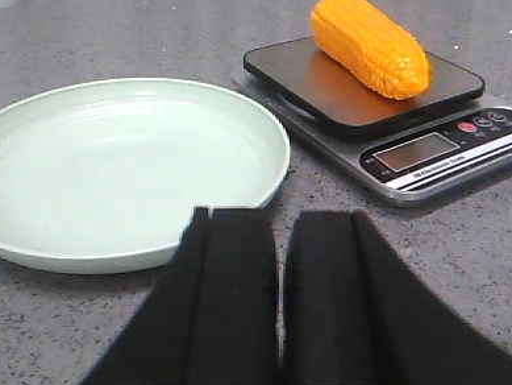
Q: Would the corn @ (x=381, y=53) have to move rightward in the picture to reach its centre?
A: no
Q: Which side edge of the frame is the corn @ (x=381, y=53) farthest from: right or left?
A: left
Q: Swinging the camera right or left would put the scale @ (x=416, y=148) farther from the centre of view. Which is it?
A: left
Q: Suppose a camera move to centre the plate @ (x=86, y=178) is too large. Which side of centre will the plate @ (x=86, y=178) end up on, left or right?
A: right
